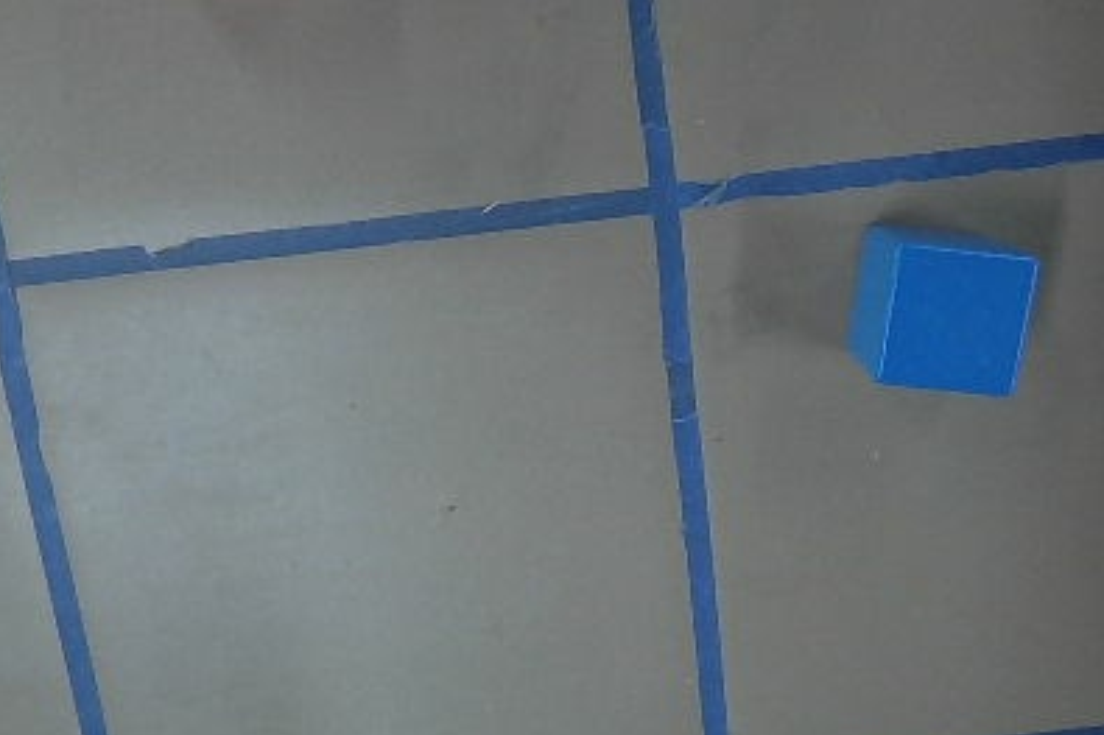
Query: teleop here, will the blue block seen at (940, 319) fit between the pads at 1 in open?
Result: no
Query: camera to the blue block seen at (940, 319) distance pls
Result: 17.5 in
